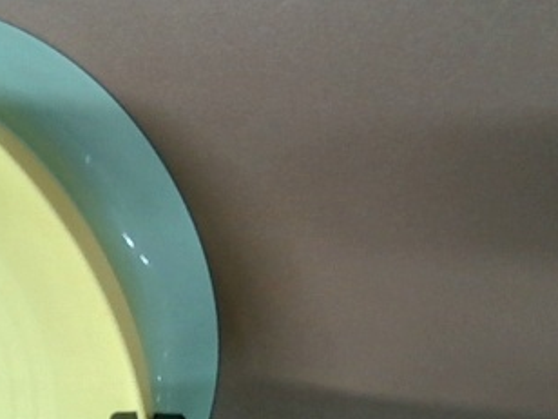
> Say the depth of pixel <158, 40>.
171 millimetres.
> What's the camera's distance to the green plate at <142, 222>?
180 millimetres.
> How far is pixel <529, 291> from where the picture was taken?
163 millimetres.
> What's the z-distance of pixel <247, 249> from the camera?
179 millimetres.
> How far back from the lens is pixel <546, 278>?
162 millimetres.
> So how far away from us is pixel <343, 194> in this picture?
169 millimetres.
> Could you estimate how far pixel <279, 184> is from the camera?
172 millimetres.
